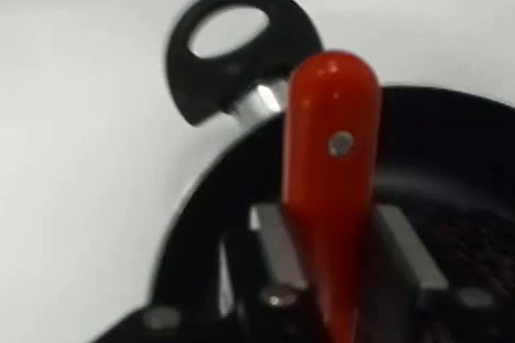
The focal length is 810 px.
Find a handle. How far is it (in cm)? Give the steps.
Pixel: (212, 81)
Endpoints: (167, 81), (298, 6)
Span in pixels = √((298 - 167)² + (81 - 6)²) = 151 px
True span ≈ 7.7 cm
Distance from the camera = focal length × true span / span in pixels = 810 × 7.7 / 151 = 41.3 cm
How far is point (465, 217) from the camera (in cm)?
46.6
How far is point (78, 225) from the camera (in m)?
0.510
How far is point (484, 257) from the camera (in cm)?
45.3
